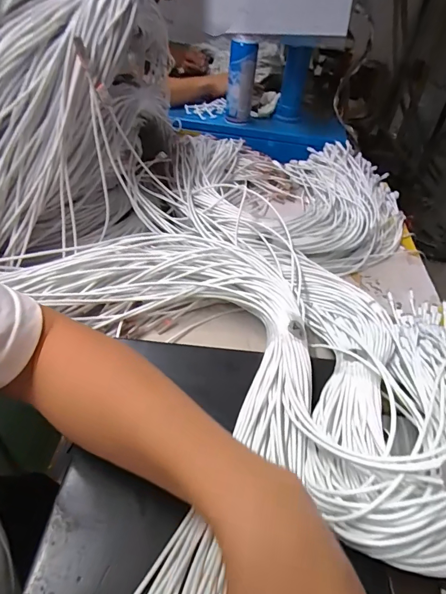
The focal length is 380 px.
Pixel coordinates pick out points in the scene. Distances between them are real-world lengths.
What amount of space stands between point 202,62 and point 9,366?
1.135m

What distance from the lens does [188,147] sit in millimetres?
669

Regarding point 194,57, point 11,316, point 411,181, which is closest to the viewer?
point 11,316

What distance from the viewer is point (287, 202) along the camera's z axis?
2.451 feet

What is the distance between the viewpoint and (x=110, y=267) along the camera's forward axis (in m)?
0.454

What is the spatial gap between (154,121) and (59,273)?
1.050 ft

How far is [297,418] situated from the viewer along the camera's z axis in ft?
0.994

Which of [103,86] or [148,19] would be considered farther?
[148,19]

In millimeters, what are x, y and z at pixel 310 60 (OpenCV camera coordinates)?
(250, -679, 1078)

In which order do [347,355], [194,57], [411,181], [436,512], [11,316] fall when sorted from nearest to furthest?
[436,512], [11,316], [347,355], [194,57], [411,181]

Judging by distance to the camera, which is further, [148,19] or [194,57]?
[194,57]

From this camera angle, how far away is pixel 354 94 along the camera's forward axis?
143.9 centimetres

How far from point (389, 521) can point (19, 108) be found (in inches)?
19.24

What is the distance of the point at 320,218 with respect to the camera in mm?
574

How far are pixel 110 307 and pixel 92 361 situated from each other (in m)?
0.193

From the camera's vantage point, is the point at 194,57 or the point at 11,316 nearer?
the point at 11,316

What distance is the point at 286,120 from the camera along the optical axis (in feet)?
3.026

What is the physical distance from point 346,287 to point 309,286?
0.049 m

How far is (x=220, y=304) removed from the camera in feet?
1.700

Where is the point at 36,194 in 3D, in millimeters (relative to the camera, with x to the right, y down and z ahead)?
(-217, -119, 436)

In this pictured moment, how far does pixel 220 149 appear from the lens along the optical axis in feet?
2.385

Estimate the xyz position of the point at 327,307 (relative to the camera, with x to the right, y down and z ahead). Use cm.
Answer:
(13.8, 1.4, 49.5)

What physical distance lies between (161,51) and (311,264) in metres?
0.374
